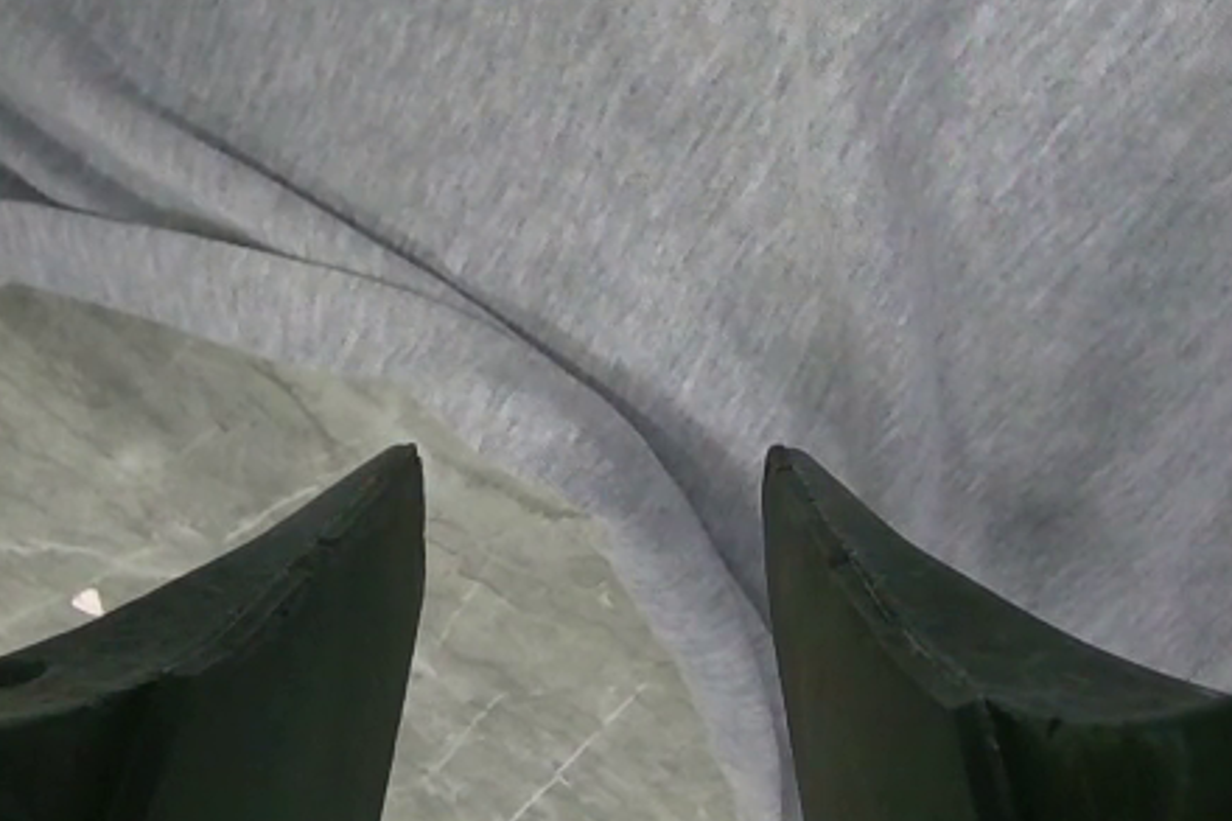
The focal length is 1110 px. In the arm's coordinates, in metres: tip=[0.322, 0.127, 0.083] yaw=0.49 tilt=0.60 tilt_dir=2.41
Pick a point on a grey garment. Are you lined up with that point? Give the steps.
Grey garment: at (953, 82)
Spot straight below the gripper: (690, 324)
Gap right in the image ≈ 0.046 m
Gap up in the image ≈ 0.047 m
Image right, in the arm's axes = (cos(yaw), sin(yaw)) = (cos(0.49), sin(0.49)) = (0.882, 0.471)
Image up, in the arm's axes = (-sin(yaw), cos(yaw)) = (-0.471, 0.882)
Move = gap right * image right + gap up * image up = 0.046 * (0.882, 0.471) + 0.047 * (-0.471, 0.882) = (0.018, 0.063) m
Target = tip + move = (0.322, 0.127) + (0.018, 0.063) = (0.340, 0.190) m
Distance to move = sqrt(0.018^2 + 0.063^2) = 0.066 m
Lined up (within 0.02 m)? 0.066 >= 0.02, so no
